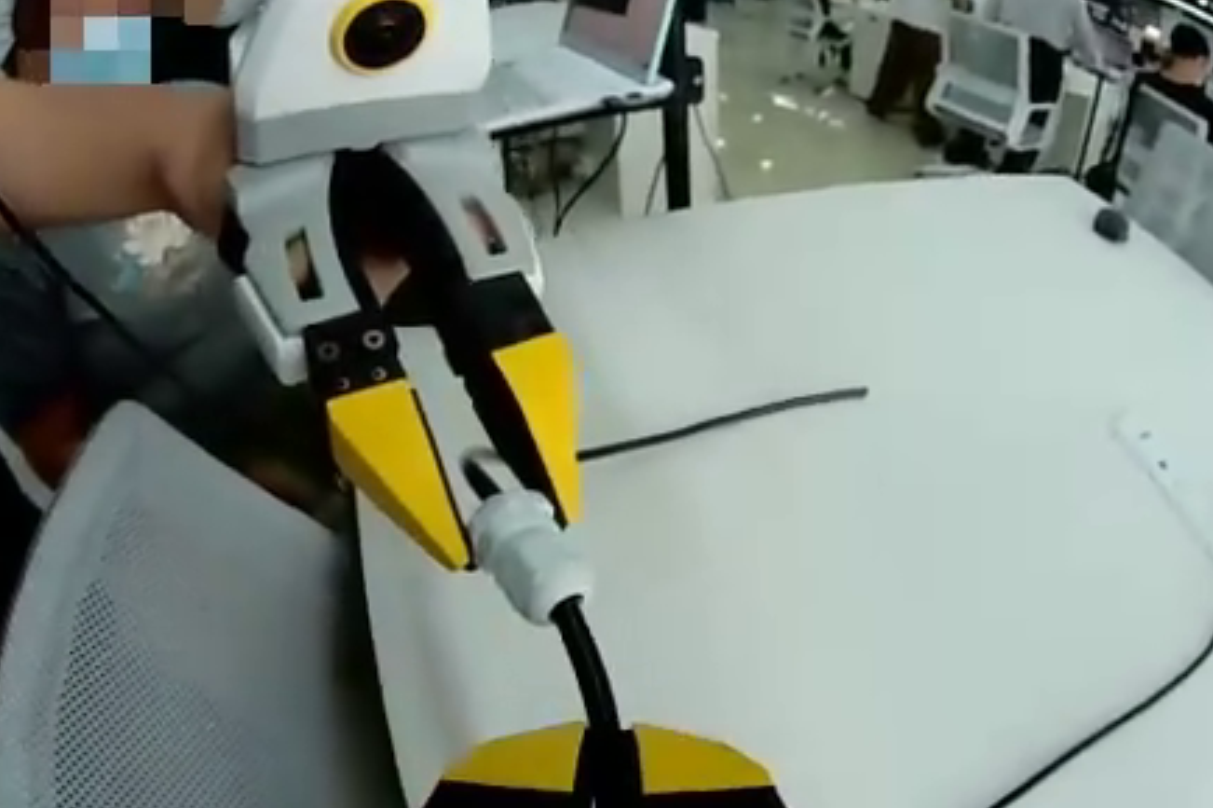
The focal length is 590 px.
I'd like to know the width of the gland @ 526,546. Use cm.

1.9 centimetres

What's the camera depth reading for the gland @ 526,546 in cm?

12.8 centimetres

